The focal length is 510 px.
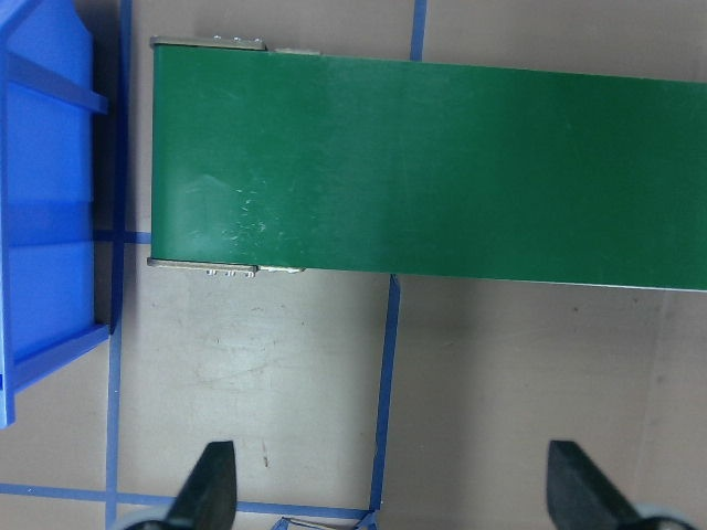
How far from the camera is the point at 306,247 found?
371 mm

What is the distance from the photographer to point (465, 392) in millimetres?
457

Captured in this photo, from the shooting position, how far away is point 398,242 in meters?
0.373

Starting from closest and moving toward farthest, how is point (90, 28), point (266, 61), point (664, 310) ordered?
point (266, 61)
point (90, 28)
point (664, 310)

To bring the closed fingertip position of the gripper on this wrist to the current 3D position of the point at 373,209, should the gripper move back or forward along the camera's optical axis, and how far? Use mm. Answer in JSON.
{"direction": "forward", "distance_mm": 210}

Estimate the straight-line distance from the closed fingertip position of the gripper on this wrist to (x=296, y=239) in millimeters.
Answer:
231

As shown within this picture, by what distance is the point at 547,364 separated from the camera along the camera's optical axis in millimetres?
455

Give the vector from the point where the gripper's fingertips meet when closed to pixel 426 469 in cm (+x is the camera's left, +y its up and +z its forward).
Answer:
(-5.2, -12.7, 30.5)

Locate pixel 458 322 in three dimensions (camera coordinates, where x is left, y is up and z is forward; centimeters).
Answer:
(-9.0, -4.9, 45.0)

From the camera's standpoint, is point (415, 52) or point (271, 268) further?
point (415, 52)

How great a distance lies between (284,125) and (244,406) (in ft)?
0.815

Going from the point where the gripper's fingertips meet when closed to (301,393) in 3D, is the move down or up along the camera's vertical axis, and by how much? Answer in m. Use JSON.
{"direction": "down", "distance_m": 0.055}

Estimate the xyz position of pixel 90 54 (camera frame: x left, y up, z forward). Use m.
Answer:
(0.213, 0.170, 0.408)

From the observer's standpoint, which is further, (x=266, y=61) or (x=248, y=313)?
(x=248, y=313)

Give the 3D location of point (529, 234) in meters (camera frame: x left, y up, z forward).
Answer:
(-0.127, 0.024, 0.375)

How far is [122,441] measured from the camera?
0.459 meters

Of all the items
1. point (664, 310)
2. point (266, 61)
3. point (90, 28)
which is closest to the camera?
point (266, 61)

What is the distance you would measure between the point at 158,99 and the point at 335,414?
0.294 meters

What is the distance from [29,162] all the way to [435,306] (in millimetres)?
322

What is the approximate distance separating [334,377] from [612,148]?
28.8 cm

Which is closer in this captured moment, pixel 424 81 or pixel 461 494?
pixel 424 81

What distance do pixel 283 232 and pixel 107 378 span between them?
222 millimetres

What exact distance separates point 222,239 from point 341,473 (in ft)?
0.797

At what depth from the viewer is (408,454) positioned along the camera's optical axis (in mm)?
463

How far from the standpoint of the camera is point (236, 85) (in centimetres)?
35.8

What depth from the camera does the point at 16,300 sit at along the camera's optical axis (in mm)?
327

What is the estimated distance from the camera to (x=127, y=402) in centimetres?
45.4
